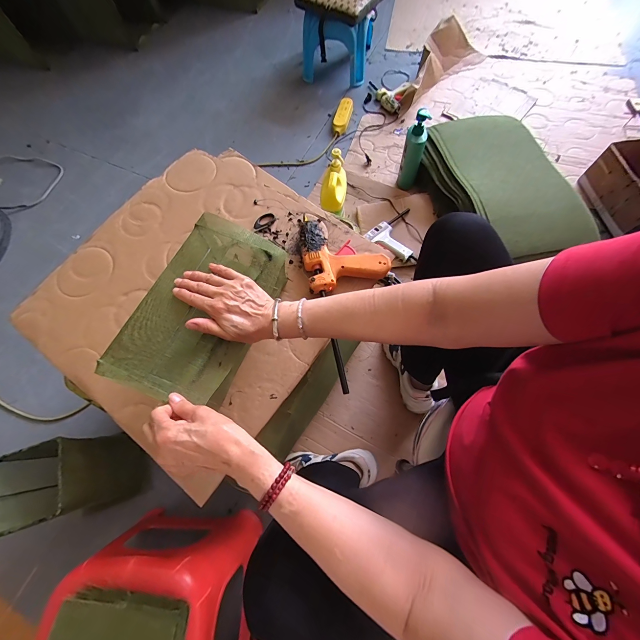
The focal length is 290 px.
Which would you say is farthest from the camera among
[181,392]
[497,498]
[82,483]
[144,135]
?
[144,135]

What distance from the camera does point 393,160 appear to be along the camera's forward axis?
1116 mm

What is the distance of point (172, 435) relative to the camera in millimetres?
299

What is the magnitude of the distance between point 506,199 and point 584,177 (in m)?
0.46

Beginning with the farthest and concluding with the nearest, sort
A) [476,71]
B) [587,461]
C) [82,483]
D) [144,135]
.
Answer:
[476,71]
[144,135]
[82,483]
[587,461]

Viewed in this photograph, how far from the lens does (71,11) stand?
1497mm

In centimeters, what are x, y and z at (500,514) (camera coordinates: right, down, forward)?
(16.7, 18.0, 26.5)

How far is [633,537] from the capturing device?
0.580ft

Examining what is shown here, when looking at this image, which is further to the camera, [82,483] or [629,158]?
[629,158]

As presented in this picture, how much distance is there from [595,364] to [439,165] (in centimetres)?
91.2

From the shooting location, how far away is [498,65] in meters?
1.30

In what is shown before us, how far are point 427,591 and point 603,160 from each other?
4.325ft

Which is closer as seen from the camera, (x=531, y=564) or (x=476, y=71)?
(x=531, y=564)

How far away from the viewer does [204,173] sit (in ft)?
2.20

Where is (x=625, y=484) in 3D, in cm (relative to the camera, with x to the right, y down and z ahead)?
(21.3, 11.5, 20.0)

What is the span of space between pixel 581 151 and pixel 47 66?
2560mm

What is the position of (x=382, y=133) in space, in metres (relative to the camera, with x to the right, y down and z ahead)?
(0.258, -0.763, 1.170)

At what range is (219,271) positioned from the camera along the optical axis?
0.42 m

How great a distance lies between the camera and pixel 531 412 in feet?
0.87

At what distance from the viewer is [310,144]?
3.872ft

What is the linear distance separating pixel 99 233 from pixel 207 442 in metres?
0.58

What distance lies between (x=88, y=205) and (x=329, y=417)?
48.02 inches

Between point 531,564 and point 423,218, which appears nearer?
point 531,564
